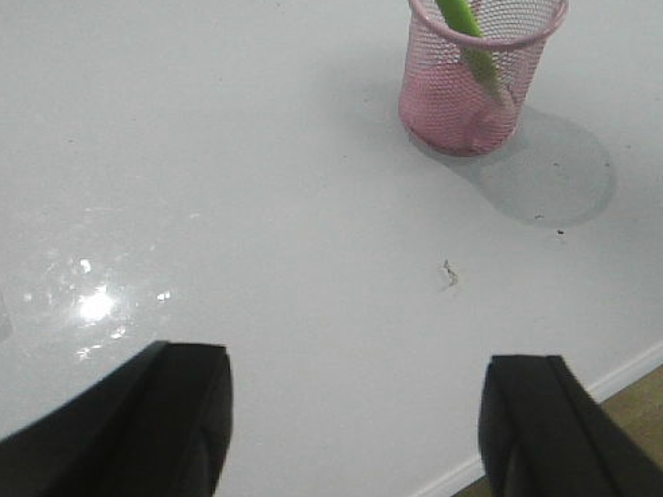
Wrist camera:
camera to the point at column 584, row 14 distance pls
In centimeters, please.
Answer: 49.9 centimetres.
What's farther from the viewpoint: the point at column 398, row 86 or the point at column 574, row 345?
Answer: The point at column 398, row 86.
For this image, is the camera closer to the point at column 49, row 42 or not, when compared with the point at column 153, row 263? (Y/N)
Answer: N.
